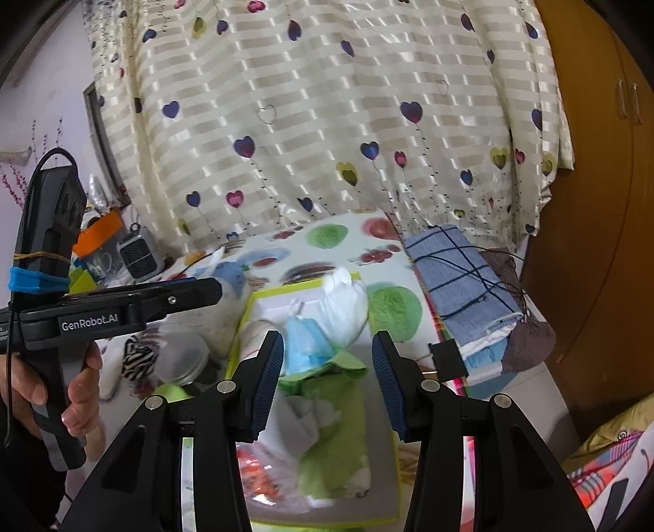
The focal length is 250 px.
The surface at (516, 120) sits 45.4 cm from the camera.
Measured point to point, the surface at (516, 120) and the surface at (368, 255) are 62.2 cm apart.
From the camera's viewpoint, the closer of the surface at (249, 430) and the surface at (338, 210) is the surface at (249, 430).
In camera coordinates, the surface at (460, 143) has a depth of 55.2 cm.
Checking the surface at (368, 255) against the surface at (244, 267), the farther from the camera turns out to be the surface at (244, 267).
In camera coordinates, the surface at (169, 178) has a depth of 57.9 cm.
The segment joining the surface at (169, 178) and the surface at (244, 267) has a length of 39.9 cm.
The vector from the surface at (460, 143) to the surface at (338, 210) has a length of 40.2 cm.
